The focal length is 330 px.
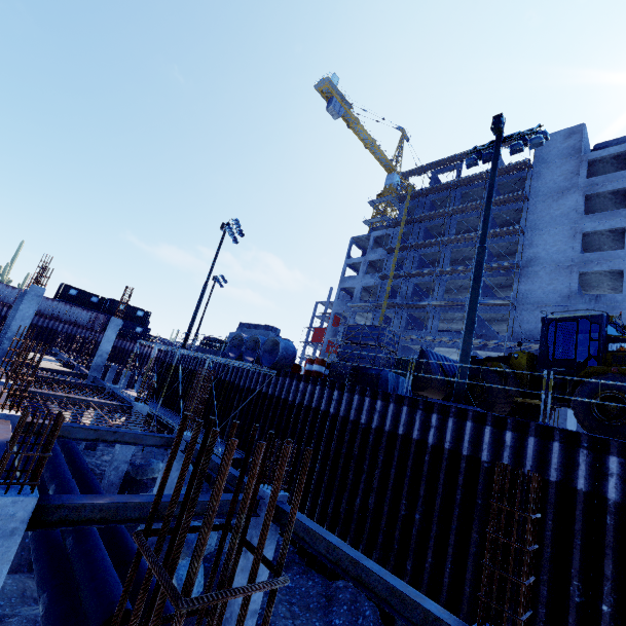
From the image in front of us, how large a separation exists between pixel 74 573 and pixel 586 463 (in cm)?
1149

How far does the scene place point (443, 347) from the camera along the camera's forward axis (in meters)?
35.6

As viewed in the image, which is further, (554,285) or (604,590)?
(554,285)

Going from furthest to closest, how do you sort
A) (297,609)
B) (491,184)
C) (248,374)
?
(248,374) → (491,184) → (297,609)

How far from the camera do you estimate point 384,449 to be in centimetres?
1076

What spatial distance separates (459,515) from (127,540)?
9231mm

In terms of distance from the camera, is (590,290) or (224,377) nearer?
(224,377)

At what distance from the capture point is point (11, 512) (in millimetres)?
4446

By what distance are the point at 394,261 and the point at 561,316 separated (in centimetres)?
3007

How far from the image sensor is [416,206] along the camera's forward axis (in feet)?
148

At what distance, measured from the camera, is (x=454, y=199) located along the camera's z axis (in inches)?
1617

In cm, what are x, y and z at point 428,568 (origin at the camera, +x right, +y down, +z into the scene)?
(306, 682, 875)

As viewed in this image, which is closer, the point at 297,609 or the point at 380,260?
the point at 297,609

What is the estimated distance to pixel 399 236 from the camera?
42.1m

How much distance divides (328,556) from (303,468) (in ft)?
20.5

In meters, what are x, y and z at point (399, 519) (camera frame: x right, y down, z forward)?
(2.53, 6.09, 9.67)

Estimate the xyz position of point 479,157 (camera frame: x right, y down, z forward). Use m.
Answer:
(7.42, -6.92, 14.86)

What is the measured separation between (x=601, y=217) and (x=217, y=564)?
3996cm

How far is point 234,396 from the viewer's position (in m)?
17.5

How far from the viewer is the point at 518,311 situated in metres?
31.8

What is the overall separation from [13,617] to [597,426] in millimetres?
16123

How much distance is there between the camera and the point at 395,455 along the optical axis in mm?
10431

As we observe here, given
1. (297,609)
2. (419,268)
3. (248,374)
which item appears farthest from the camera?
(419,268)
